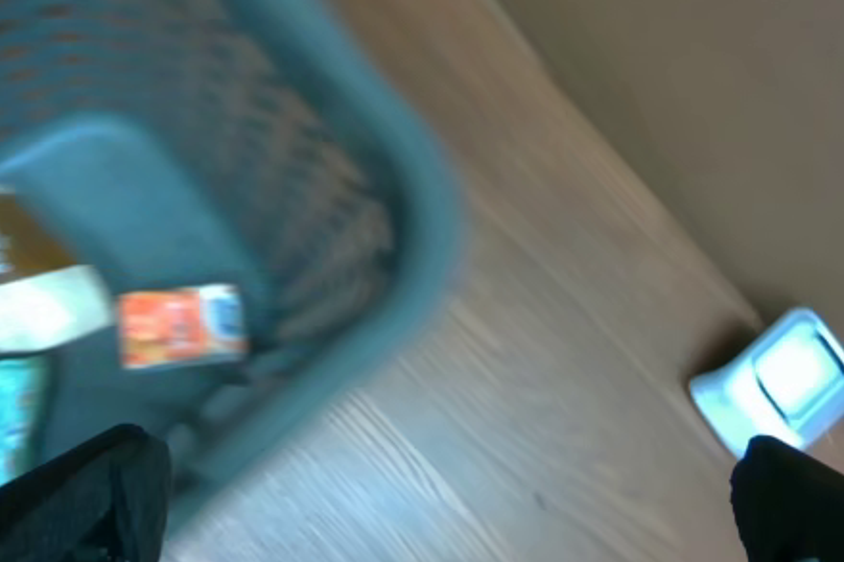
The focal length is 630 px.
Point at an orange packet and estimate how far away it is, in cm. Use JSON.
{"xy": [183, 325], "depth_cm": 42.1}
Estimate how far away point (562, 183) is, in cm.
64.7
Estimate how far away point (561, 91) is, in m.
0.683
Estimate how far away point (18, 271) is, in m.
0.374
